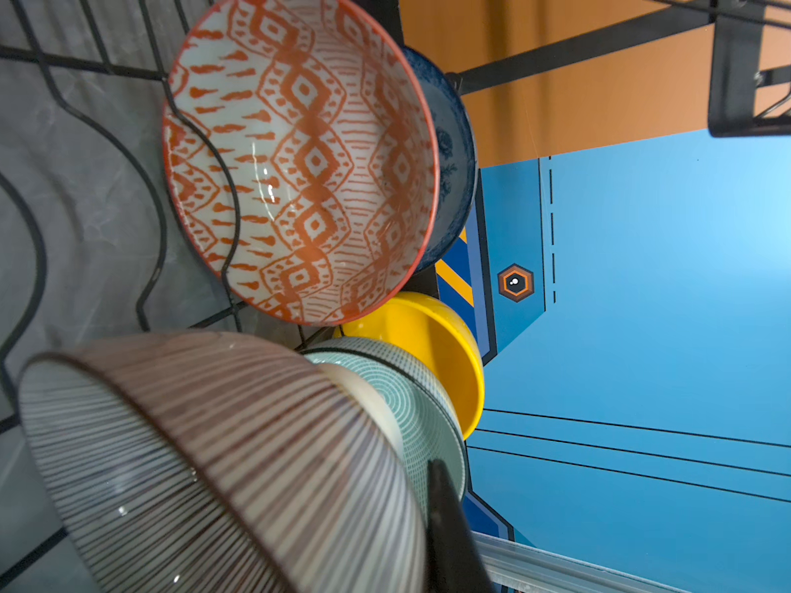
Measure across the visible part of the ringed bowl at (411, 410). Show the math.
Actual size ~ 8.9 cm
Edge pixels: (348, 337), (465, 492)
Size in pixels = sqrt((465 - 348)**2 + (492 - 337)**2) = 194 px
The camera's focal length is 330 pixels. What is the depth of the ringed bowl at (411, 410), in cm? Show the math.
Distance = focal length * actual size / size in pixels = 330 * 8.9 / 194 = 15.1 cm
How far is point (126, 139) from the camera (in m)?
0.135
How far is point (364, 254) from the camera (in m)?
0.166
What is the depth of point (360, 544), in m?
0.051
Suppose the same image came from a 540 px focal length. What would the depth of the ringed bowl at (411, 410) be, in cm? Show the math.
Distance = focal length * actual size / size in pixels = 540 * 8.9 / 194 = 24.8 cm
